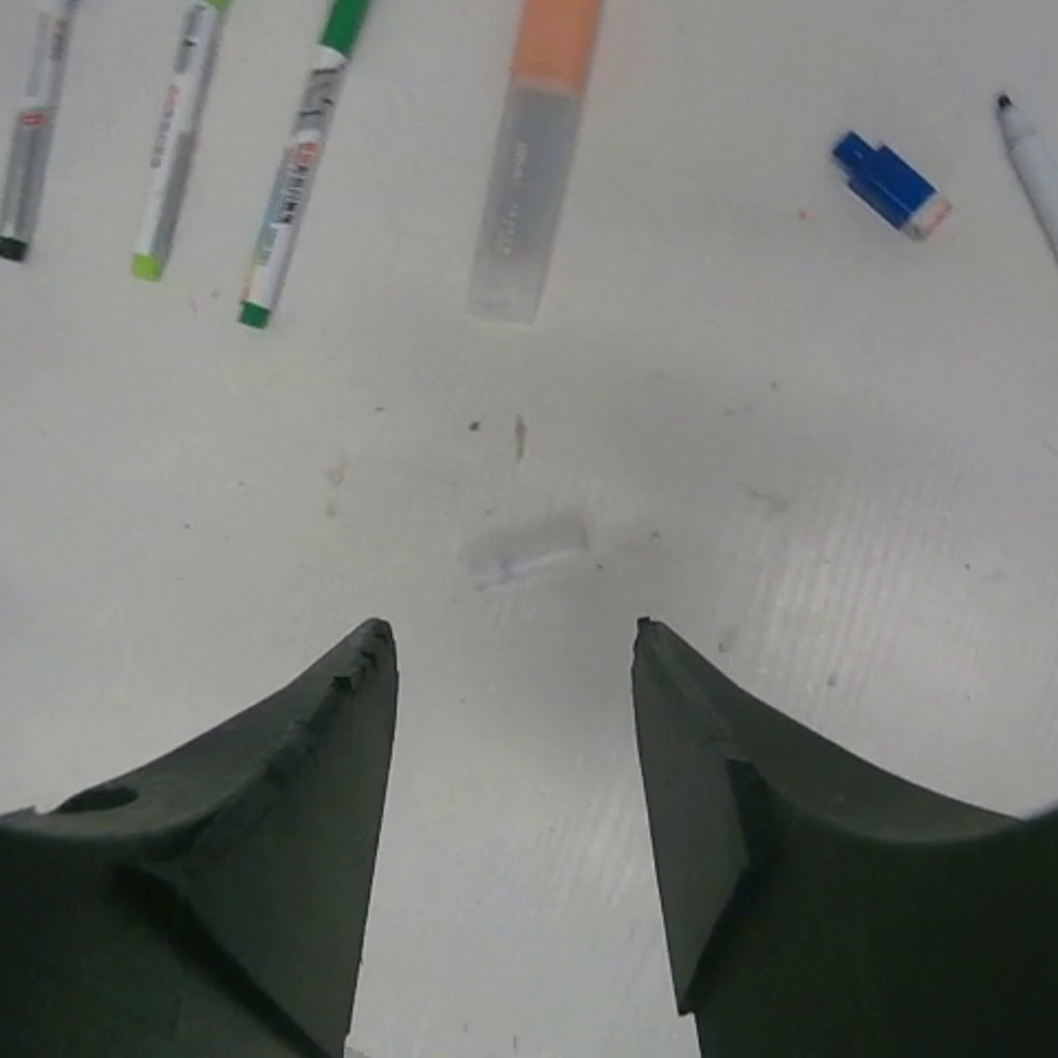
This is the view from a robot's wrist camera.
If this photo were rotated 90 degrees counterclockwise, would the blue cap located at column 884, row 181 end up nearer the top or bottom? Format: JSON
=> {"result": "top"}
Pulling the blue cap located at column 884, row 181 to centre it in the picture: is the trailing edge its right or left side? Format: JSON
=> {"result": "right"}
